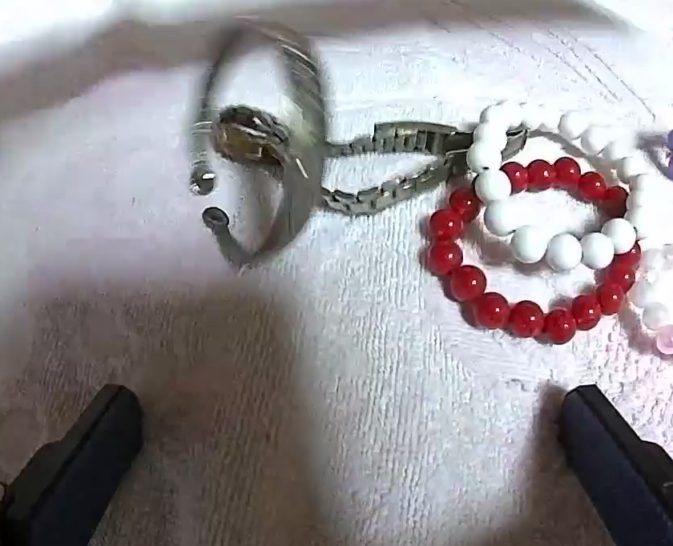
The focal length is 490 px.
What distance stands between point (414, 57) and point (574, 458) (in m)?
0.181

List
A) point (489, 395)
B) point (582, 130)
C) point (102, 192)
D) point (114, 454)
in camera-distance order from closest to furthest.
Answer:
point (114, 454), point (489, 395), point (102, 192), point (582, 130)

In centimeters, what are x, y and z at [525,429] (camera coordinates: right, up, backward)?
(4.4, -3.7, -10.6)

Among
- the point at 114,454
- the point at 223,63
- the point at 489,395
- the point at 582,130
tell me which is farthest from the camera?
the point at 223,63

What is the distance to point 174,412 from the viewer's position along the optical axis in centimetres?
10.9

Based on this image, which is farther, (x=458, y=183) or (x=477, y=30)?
(x=477, y=30)

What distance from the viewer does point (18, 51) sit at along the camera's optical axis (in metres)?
0.239

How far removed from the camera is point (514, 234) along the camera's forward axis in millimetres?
134

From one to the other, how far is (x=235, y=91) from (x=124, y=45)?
9.0 centimetres

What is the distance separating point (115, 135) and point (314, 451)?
0.454ft

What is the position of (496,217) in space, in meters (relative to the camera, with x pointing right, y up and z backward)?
(0.046, 0.016, -0.135)

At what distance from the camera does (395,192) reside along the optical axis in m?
0.149

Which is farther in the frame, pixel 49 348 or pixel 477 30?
pixel 477 30

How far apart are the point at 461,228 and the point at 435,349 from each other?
0.038 m

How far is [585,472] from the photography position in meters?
0.091

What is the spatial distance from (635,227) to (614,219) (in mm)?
13

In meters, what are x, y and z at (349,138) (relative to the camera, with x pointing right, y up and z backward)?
(0.005, 0.047, -0.168)

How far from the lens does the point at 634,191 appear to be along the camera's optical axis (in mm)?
147

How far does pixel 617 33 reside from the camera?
25.6cm

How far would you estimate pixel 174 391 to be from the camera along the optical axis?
0.367 ft

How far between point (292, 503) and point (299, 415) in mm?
21

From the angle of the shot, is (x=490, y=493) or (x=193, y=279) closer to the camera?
(x=490, y=493)

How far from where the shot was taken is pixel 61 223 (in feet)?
0.468
